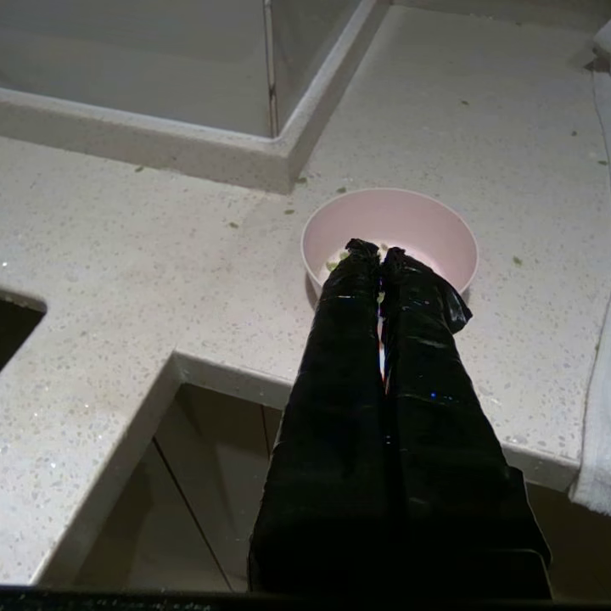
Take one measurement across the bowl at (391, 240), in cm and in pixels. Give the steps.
True span ≈ 12.3 cm
Edges: (299, 242), (474, 240)
Span in the image = √((474 - 299)² + (242 - 240)²) = 175 px
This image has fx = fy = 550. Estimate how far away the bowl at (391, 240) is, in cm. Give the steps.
Distance from the camera = focal length × true span / span in the image = 550 × 12.3 / 175 = 38.7 cm
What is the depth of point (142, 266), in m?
0.414
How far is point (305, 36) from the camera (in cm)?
46.5
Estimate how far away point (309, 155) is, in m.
0.506
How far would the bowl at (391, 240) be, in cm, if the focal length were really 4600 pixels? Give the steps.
Distance from the camera = focal length × true span / span in the image = 4600 × 12.3 / 175 = 323.3 cm
